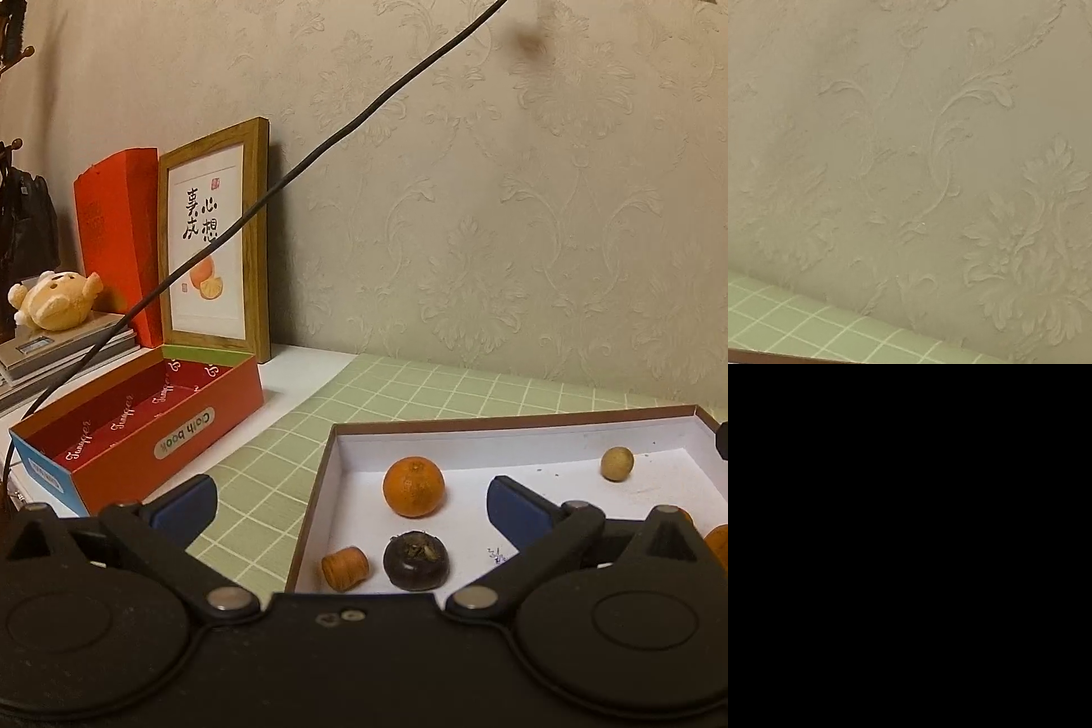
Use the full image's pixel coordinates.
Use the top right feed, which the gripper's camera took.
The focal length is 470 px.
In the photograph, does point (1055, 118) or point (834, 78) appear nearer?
point (1055, 118)

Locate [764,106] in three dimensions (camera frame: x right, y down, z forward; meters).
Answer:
(-0.150, -0.085, 0.482)

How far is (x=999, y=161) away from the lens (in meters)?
0.376

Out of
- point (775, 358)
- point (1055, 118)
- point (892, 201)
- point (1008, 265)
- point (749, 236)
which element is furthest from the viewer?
point (749, 236)

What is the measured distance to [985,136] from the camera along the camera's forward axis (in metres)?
0.379

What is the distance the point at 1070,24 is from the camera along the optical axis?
33.5 cm

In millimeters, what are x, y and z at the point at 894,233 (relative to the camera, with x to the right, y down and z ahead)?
(-14, 47, 430)

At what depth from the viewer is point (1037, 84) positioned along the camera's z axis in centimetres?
35.4

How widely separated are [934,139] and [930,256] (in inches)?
4.07

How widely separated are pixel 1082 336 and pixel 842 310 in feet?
0.719

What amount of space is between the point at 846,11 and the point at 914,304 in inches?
11.10

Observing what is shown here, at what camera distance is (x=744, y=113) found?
1.628ft

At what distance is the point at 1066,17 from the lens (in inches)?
13.18

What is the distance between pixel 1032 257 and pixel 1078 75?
0.495 feet

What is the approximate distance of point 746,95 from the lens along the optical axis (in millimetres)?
490

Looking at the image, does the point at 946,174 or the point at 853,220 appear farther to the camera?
the point at 853,220

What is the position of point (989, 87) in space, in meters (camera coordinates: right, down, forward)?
(0.063, -0.077, 0.373)

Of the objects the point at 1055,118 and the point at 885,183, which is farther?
the point at 885,183

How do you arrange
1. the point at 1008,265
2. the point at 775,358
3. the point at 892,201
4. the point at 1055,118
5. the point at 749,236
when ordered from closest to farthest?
the point at 775,358 < the point at 1055,118 < the point at 1008,265 < the point at 892,201 < the point at 749,236

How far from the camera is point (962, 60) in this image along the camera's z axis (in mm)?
379

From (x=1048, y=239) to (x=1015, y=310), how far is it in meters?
0.070

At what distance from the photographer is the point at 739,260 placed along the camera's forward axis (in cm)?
53.1

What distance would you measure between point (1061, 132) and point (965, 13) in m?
0.122
